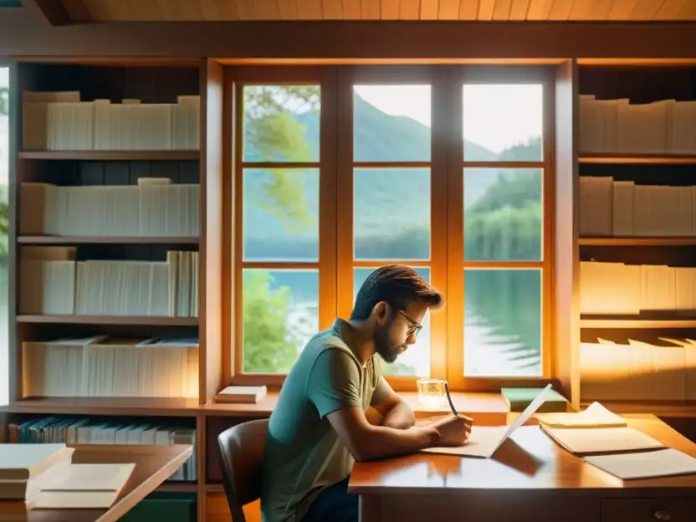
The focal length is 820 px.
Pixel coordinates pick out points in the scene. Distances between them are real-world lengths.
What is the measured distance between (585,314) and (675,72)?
4.19 feet

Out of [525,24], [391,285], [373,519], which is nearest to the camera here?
[373,519]

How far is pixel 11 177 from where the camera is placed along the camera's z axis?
12.2 ft

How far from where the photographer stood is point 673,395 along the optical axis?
12.1ft

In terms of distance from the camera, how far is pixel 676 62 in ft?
12.0

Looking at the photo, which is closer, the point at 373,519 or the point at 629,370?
the point at 373,519

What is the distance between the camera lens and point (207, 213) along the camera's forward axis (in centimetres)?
372

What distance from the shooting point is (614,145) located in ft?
12.1

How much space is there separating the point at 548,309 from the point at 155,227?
190 cm

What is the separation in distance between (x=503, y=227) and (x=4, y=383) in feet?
8.23

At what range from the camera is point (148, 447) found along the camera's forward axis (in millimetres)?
2674

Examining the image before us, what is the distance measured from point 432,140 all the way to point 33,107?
187 centimetres

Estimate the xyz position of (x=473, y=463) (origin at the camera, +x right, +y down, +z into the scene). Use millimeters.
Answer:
(396, 639, 2590)

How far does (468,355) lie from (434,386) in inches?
22.9

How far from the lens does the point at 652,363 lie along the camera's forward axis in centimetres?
370

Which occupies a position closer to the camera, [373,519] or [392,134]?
[373,519]

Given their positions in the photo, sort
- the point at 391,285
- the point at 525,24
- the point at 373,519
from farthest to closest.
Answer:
the point at 525,24 → the point at 391,285 → the point at 373,519

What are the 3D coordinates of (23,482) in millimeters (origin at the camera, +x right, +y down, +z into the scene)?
(-839, 572, 2136)

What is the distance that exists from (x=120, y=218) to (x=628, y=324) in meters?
2.37

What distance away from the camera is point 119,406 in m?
3.66

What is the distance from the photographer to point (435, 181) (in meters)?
3.94

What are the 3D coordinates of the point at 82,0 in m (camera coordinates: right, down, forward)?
(-1.17, -1.14, 3.62)
